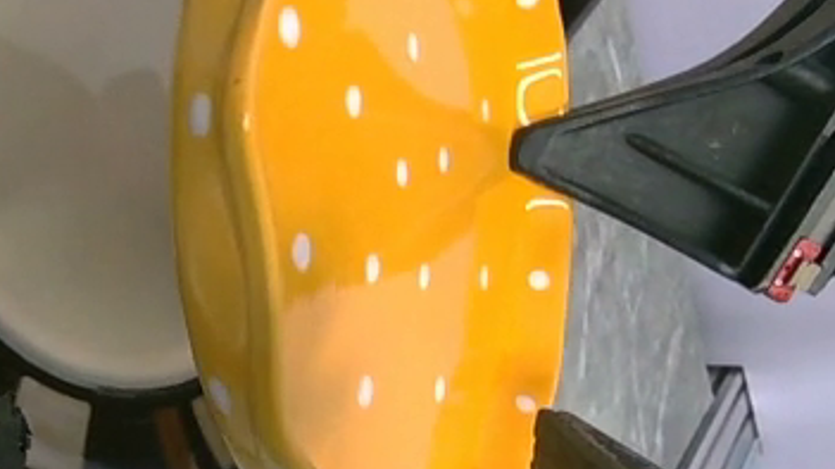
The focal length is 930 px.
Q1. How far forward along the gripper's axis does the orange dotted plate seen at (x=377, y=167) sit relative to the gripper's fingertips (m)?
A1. Roughly 0.080 metres.

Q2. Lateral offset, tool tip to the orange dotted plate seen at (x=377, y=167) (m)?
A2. 0.019 metres right.

